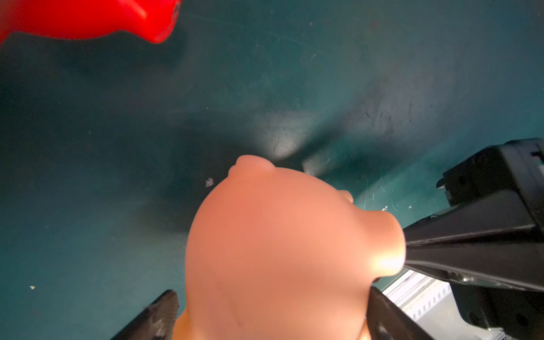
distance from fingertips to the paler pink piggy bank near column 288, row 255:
21mm
